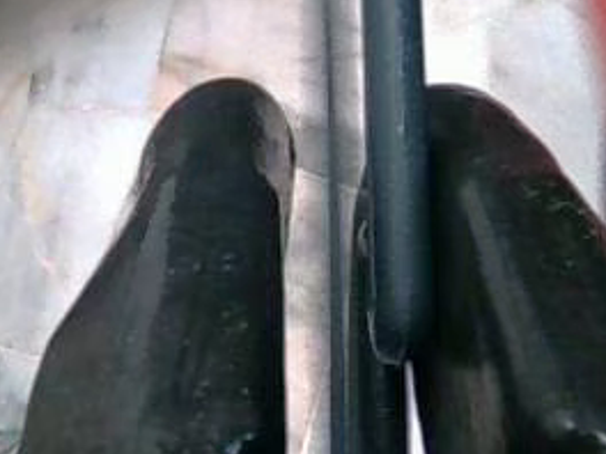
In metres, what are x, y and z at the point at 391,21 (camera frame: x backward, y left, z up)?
(-0.079, -0.008, 0.018)

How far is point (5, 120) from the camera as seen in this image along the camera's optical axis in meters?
1.208

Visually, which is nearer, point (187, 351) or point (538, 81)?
point (187, 351)

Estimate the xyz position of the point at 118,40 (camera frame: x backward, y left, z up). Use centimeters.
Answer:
(-118.0, 24.0, 24.3)

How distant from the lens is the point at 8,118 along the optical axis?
1.207 meters

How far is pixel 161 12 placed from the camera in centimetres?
116.7

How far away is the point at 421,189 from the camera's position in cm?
7.7

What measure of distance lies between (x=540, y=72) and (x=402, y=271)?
0.877 meters

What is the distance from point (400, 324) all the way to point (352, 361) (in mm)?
11

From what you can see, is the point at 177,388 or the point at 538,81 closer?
the point at 177,388

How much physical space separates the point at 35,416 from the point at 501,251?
0.112ft

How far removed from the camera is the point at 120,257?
6.9 centimetres

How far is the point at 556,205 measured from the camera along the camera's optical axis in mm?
71

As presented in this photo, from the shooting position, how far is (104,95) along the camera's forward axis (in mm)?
1152

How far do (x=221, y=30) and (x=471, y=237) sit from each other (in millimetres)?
1075

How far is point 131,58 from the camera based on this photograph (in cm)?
115.8

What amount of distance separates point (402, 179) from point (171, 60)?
1.085 meters

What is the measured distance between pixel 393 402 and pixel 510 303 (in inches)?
0.94

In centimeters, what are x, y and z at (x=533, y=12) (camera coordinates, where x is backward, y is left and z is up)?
(-93.6, -23.4, 21.8)

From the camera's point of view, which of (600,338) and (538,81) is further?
(538,81)

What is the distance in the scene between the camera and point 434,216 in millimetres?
78
